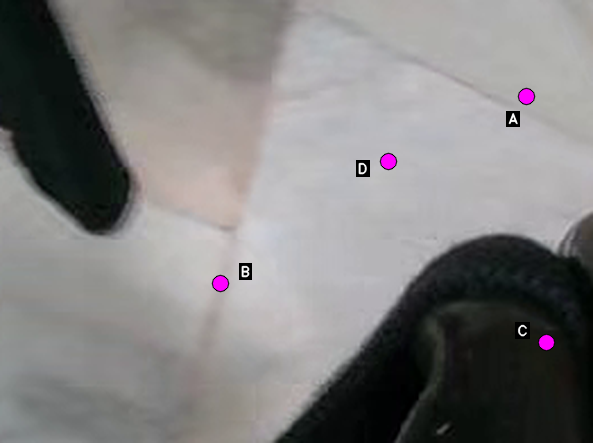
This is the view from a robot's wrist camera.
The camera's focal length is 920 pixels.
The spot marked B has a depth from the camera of 0.76 m.
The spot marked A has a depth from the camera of 0.83 m.
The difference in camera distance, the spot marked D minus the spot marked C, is 0.74 m.
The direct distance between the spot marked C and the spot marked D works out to 0.75 m.
